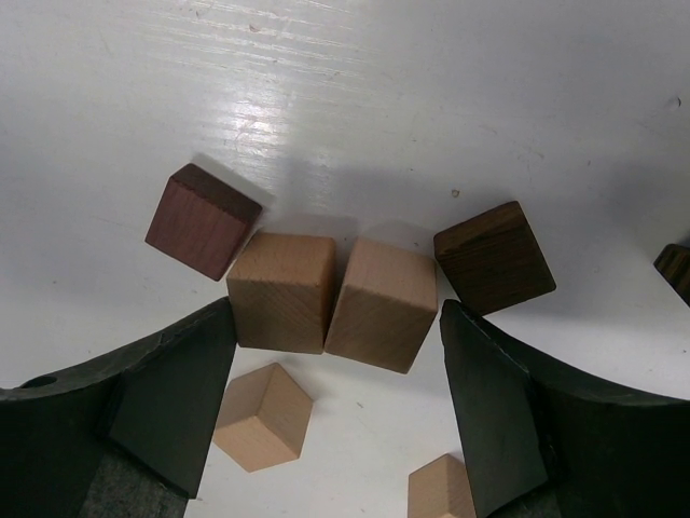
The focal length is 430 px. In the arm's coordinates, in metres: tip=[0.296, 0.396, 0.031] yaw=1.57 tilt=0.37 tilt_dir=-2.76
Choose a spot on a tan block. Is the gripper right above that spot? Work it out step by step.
Tan block: pixel (264, 414)
Where the gripper would land: (338, 309)
Error right in the picture ≈ -0.029 m
Error up in the picture ≈ -0.050 m
Picture right, in the arm's axes = (cos(yaw), sin(yaw)) = (cos(1.57), sin(1.57)) = (0.001, 1.000)
Picture up, in the arm's axes = (-sin(yaw), cos(yaw)) = (-1.000, 0.001)
Move = error right × picture right + error up × picture up = -0.029 × (0.001, 1.000) + (-0.050) × (-1.000, 0.001) = (0.050, -0.029) m
Target = tip + move = (0.296, 0.396) + (0.050, -0.029) = (0.346, 0.367) m
Length of the move = √(0.050² + (-0.029)²) = 0.058 m
Lined up (within 0.02 m)? 0.058 ≥ 0.02, so no
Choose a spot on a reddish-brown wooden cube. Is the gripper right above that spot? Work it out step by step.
Reddish-brown wooden cube: pixel (202, 223)
Where the gripper would land: (338, 309)
Error right in the picture ≈ -0.044 m
Error up in the picture ≈ 0.030 m
Picture right, in the arm's axes = (cos(yaw), sin(yaw)) = (cos(1.57), sin(1.57)) = (0.001, 1.000)
Picture up, in the arm's axes = (-sin(yaw), cos(yaw)) = (-1.000, 0.001)
Move = error right × picture right + error up × picture up = -0.044 × (0.001, 1.000) + 0.030 × (-1.000, 0.001) = (-0.030, -0.044) m
Target = tip + move = (0.296, 0.396) + (-0.030, -0.044) = (0.266, 0.352) m
Length of the move = √((-0.030)² + (-0.044)²) = 0.053 m
Lined up (within 0.02 m)? 0.053 ≥ 0.02, so no
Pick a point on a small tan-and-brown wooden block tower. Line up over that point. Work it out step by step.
Small tan-and-brown wooden block tower: pixel (281, 281)
Where the gripper would land: (338, 309)
Error right in the picture ≈ -0.014 m
Error up in the picture ≈ 0.019 m
Picture right, in the arm's axes = (cos(yaw), sin(yaw)) = (cos(1.57), sin(1.57)) = (0.001, 1.000)
Picture up, in the arm's axes = (-sin(yaw), cos(yaw)) = (-1.000, 0.001)
Move = error right × picture right + error up × picture up = -0.014 × (0.001, 1.000) + 0.019 × (-1.000, 0.001) = (-0.019, -0.014) m
Target = tip + move = (0.296, 0.396) + (-0.019, -0.014) = (0.277, 0.382) m
Length of the move = √((-0.019)² + (-0.014)²) = 0.024 m
Lined up to begin with (within 0.02 m)? 0.024 ≥ 0.02, so no
